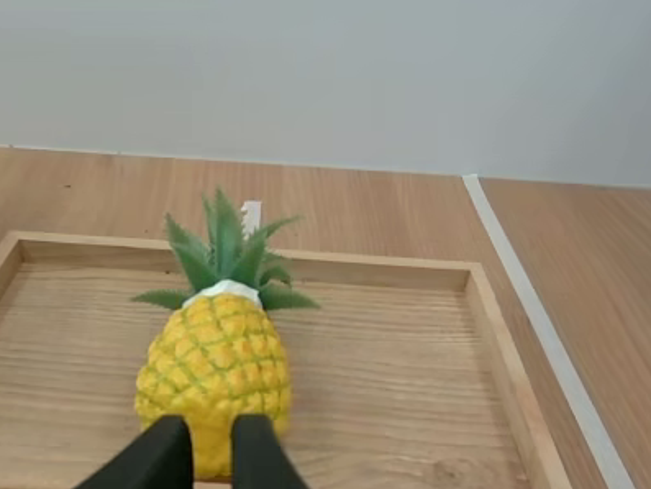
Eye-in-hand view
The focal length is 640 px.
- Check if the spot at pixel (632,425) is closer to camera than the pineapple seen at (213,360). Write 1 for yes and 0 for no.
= 0
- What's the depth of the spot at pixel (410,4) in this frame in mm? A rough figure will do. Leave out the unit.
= 431
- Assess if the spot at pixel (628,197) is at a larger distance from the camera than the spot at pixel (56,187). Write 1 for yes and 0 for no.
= 1
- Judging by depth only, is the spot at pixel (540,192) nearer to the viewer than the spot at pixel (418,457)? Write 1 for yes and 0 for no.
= 0
